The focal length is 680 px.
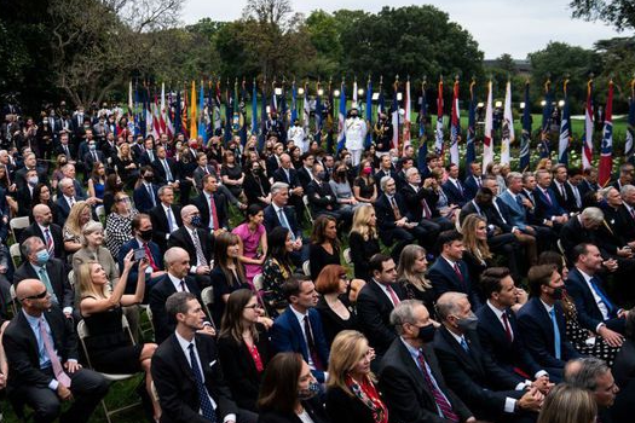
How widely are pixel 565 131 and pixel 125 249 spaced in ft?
35.2

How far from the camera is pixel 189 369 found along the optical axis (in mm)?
4980

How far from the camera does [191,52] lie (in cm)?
4783

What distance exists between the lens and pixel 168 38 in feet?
101

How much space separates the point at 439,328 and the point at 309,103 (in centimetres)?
2247

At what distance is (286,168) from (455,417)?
8.60m

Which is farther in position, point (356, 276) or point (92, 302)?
point (356, 276)

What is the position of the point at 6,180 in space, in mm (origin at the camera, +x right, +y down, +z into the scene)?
(-5745, -569, 12261)

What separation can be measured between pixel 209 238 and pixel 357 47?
4743 centimetres

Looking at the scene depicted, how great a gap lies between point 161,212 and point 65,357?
4.14m

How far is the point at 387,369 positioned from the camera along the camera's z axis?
472 centimetres

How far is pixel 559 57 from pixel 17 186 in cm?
6006

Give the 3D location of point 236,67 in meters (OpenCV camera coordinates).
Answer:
(-6.13, -10.92, 50.88)

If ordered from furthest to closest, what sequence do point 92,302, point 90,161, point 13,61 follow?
point 13,61 → point 90,161 → point 92,302

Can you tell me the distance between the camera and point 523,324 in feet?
18.7

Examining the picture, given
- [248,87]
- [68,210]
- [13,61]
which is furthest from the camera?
[248,87]

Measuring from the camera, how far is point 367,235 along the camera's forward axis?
327 inches

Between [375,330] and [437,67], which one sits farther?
[437,67]

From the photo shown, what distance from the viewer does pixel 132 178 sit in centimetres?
1436

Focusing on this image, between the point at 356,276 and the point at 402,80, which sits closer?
the point at 356,276

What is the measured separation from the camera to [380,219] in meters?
10.8

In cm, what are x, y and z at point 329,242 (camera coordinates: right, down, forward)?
(14, 35, 779)

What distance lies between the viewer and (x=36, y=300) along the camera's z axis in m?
5.34
